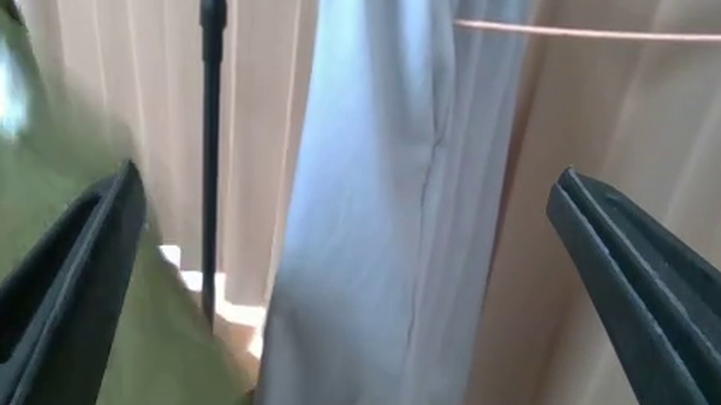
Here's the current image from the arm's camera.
Input: What's the depth of pixel (555, 309) in this frame? (Unit: mm)
Output: 713 millimeters
Input: Estimate the camera's range to pixel (692, 163). (Unit: mm)
Output: 574 millimeters
Input: In this image, is pixel (502, 325) over 450 millimeters away from the camera?
Output: Yes
Input: Estimate the camera's range to pixel (543, 265). (Unit: mm)
Output: 701 millimeters
Input: Give me the depth of pixel (718, 247). (Unit: mm)
Output: 587 millimeters
